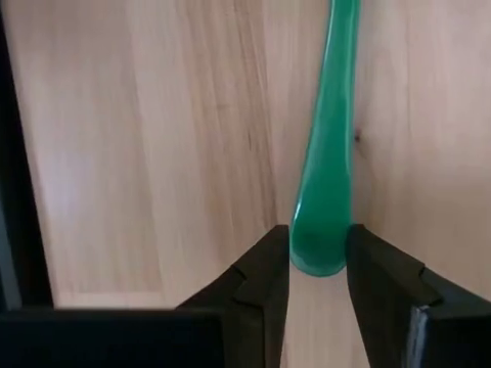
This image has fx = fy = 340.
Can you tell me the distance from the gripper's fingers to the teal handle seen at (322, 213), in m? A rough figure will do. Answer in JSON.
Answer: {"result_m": 0.01}
